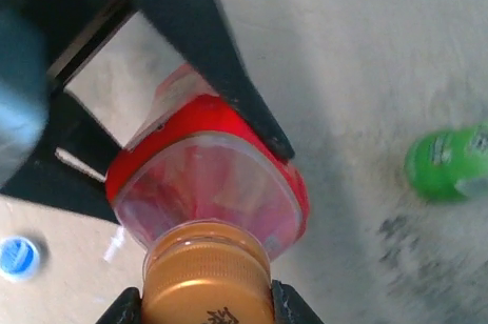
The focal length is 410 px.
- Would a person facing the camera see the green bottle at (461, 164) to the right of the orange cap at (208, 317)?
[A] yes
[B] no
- B
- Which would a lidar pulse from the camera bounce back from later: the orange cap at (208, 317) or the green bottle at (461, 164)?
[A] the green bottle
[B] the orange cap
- A
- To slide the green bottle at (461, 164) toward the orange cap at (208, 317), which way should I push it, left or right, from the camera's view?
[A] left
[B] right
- A
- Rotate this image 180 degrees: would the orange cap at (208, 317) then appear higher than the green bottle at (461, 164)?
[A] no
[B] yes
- B
